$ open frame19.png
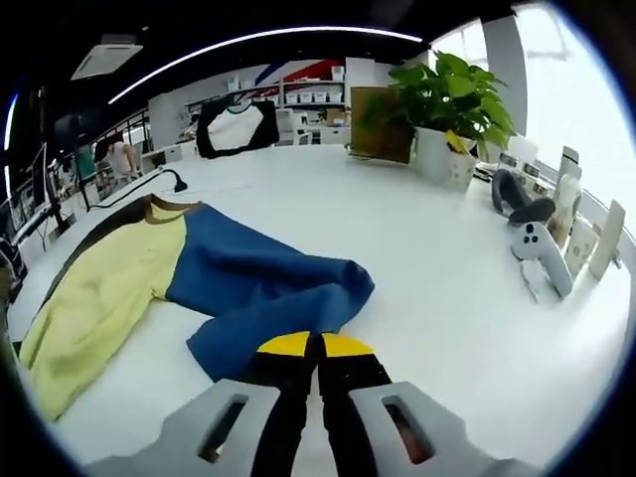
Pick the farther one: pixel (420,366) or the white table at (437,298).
the white table at (437,298)

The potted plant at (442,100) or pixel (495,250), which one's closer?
pixel (495,250)

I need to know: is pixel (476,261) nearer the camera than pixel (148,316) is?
nope

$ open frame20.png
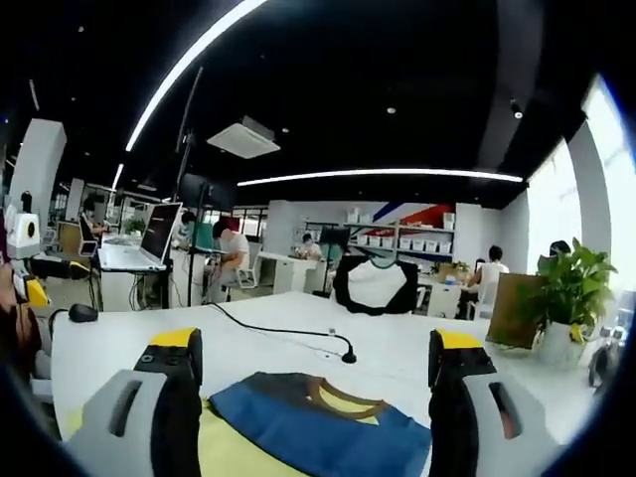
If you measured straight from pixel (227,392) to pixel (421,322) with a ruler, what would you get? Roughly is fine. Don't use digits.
eighty-one centimetres

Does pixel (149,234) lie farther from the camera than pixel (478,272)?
nope

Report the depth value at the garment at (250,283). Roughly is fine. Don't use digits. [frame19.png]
eighteen centimetres

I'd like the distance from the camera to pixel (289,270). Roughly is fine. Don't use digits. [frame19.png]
eighteen centimetres

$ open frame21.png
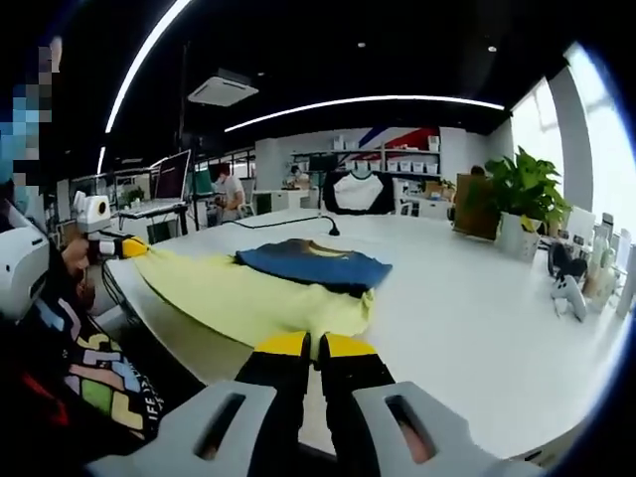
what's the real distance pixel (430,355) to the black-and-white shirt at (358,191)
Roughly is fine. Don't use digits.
one hundred twenty centimetres

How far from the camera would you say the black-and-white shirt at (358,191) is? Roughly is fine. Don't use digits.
one hundred thirty centimetres

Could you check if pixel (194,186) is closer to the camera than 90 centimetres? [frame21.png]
nope

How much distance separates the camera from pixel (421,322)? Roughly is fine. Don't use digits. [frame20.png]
seventy-seven centimetres

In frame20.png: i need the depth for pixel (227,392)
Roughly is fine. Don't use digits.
twenty-four centimetres

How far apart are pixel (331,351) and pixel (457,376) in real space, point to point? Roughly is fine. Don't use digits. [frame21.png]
eighteen centimetres

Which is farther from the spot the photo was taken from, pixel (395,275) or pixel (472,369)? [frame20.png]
pixel (395,275)

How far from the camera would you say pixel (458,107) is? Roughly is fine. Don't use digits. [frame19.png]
thirty-three centimetres

